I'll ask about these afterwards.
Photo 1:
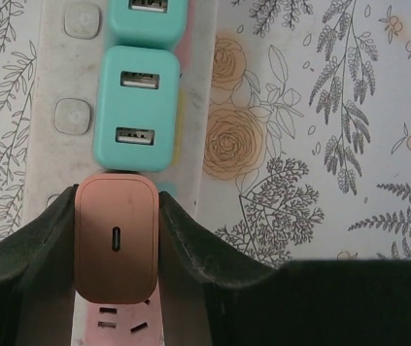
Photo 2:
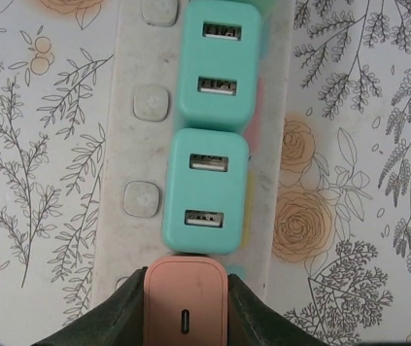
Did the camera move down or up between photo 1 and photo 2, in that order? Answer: up
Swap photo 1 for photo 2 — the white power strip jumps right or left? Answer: right
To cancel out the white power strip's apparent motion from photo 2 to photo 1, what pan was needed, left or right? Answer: left
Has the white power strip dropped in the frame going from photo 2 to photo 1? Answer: no
